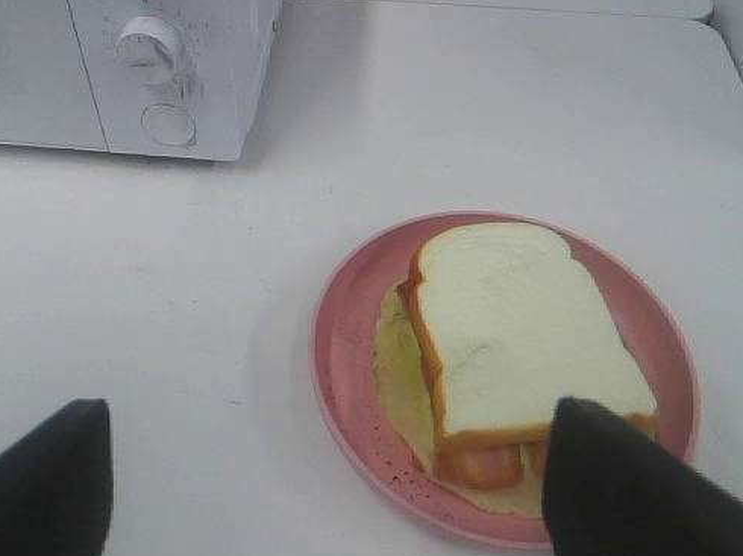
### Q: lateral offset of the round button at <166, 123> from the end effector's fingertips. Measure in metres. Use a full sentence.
The side-to-side move that centers the gripper on the round button at <166, 123> is 0.10 metres left.

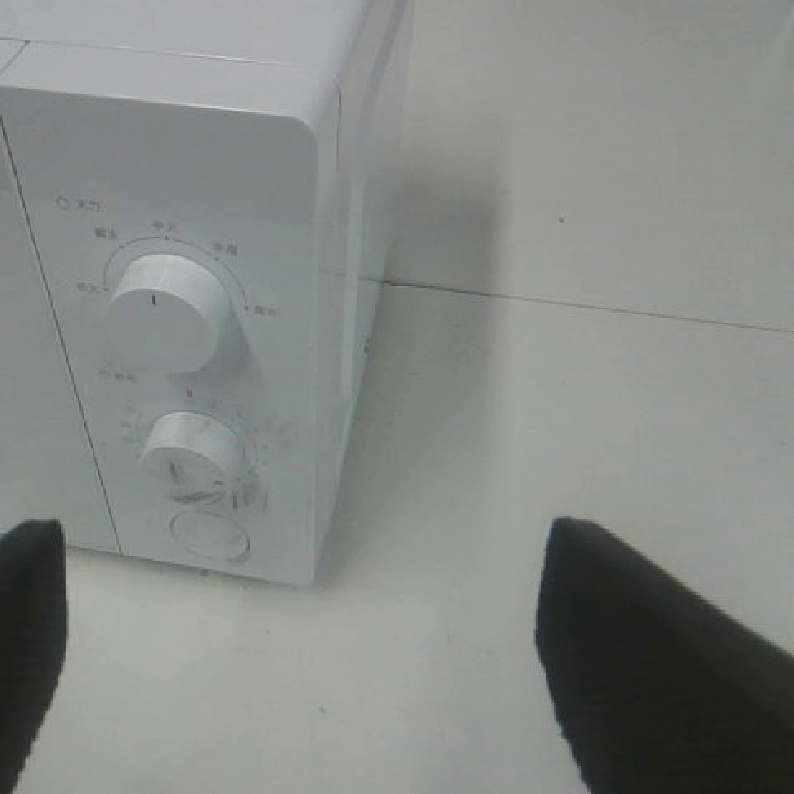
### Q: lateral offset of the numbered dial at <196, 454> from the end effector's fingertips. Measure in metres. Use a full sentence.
The side-to-side move that centers the gripper on the numbered dial at <196, 454> is 0.04 metres left.

